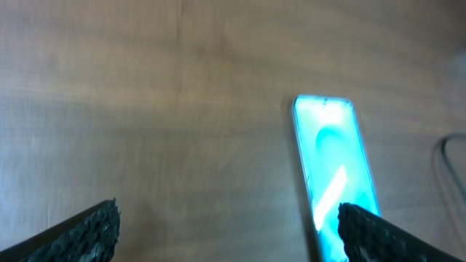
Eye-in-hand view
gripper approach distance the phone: 0.11 meters
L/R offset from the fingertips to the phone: 0.08 meters to the right
